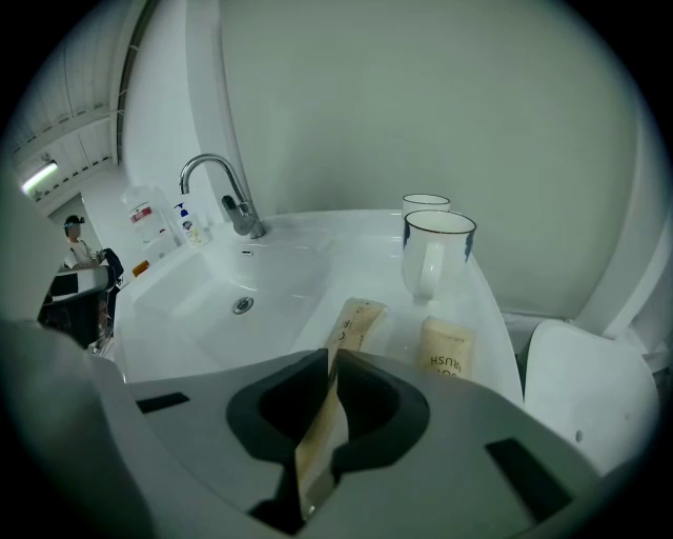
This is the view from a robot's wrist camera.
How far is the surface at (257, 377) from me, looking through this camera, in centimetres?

~6.5 cm

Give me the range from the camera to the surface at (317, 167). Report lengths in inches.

~17.9 in

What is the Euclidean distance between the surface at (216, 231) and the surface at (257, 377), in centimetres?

~73.4 cm

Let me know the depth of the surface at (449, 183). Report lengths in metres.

~0.336 m

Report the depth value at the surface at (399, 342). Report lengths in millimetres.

~152 mm

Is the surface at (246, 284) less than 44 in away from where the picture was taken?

yes

